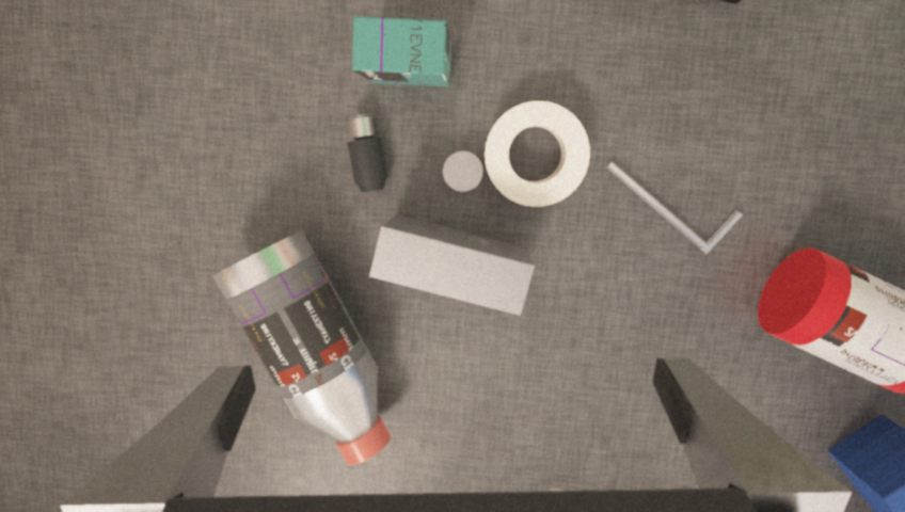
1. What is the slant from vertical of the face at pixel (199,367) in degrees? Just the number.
90
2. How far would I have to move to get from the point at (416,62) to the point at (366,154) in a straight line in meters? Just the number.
0.069
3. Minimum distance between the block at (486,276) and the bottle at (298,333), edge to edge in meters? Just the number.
0.030
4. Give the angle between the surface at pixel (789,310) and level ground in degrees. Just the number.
90
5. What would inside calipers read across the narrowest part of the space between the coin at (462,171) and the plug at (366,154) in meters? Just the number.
0.033
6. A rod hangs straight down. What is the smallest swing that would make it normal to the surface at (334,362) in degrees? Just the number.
36
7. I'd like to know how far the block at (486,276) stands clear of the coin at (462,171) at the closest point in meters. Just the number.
0.023
